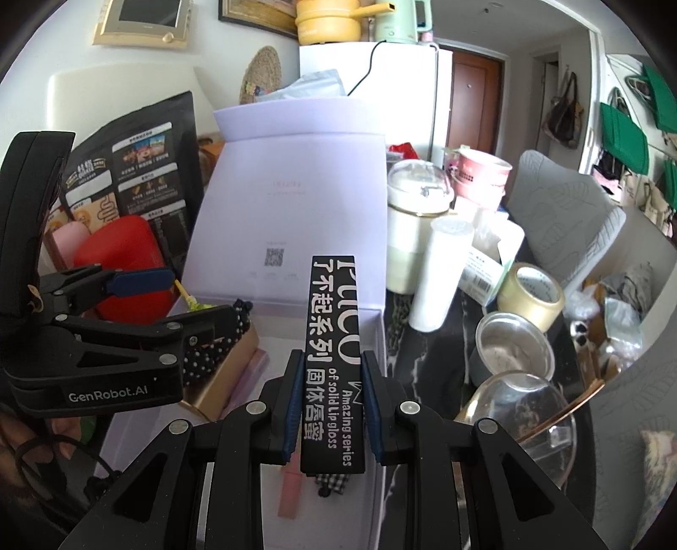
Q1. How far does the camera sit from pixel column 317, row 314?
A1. Roughly 129 millimetres

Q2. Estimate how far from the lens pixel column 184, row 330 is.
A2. Roughly 111 millimetres

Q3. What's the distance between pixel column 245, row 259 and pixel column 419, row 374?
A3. Roughly 219 millimetres

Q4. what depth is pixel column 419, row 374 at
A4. Roughly 253 millimetres

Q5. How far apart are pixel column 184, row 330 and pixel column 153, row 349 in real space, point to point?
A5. Roughly 22 millimetres

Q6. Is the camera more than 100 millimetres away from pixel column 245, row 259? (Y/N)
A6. Y

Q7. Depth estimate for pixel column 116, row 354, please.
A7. Roughly 69 millimetres

